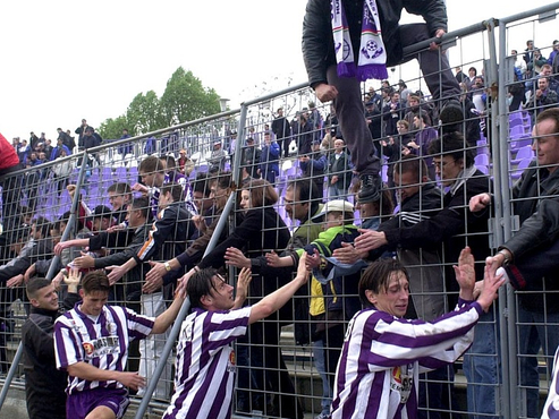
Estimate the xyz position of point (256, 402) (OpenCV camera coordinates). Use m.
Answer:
(-0.17, 1.49, 6.08)

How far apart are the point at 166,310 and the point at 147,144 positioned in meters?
1.83

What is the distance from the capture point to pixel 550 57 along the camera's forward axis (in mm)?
4269

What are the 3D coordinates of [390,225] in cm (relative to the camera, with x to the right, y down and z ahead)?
(70, 10, 492)

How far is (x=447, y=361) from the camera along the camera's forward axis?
13.8 feet

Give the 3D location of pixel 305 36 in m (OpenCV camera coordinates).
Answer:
(0.18, -1.19, 5.43)

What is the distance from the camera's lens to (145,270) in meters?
7.15

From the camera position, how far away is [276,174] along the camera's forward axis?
6166mm

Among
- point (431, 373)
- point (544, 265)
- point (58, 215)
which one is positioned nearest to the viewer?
point (544, 265)

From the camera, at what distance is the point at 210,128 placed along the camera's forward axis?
6971mm

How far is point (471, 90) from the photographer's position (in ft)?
15.5

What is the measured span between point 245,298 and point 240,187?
93cm

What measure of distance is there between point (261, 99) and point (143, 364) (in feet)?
8.94

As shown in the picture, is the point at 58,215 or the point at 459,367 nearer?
the point at 459,367

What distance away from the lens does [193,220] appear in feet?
21.5

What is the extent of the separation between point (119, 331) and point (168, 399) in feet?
3.13

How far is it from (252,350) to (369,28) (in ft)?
8.61

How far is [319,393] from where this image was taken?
6519mm

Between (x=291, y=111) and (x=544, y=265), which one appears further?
(x=291, y=111)

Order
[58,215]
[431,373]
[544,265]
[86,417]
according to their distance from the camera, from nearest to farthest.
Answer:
[544,265] → [431,373] → [86,417] → [58,215]

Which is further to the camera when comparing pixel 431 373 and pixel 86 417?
pixel 86 417

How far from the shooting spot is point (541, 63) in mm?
4325

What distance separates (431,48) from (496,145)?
89cm
